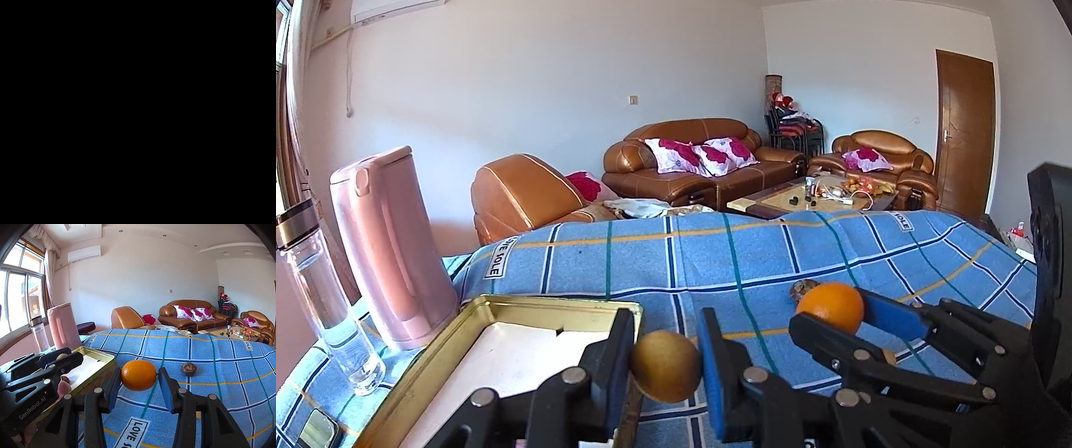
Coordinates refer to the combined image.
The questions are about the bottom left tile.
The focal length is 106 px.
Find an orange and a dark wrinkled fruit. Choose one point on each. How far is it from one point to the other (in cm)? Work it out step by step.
Orange: pixel (138, 375), depth ≈ 10.1 cm
Dark wrinkled fruit: pixel (188, 369), depth ≈ 23.8 cm
Gap in the image plane ≈ 12.8 cm
Depth gap = 23.8 − 10.1 = 13.7 cm
Distance = √(gap in the image plane² + depth gap²) = √(12.8² + 13.7²) = 18.7 cm
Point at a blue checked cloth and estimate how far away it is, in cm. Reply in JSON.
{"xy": [215, 379], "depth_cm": 20.5}
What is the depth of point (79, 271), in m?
1.735
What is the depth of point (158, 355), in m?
0.319
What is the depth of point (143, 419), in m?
0.152
